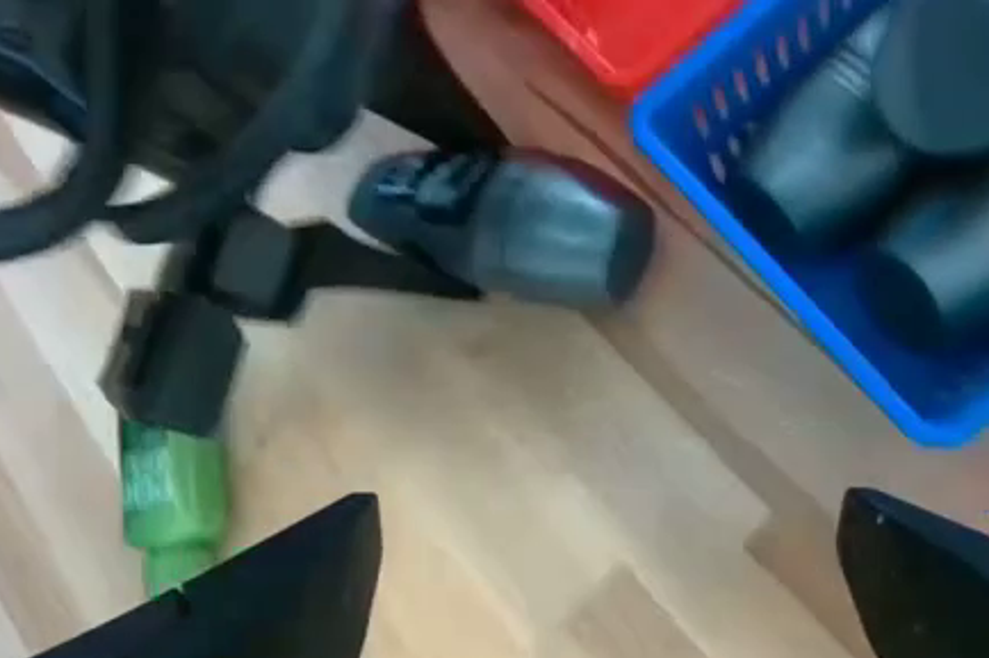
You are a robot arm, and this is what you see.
Question: Sideways bump of the green bottle at pixel <174, 465> with the gripper: leading edge is left or right, camera view?
Answer: left

Question: To centre the blue basket at pixel <949, 390> in a zoomed-in view, which direction should the view window pan, left or right?
Answer: right

Question: Which side of the image centre is crowded by the blue basket at pixel <949, 390>, right or left?
Answer: right

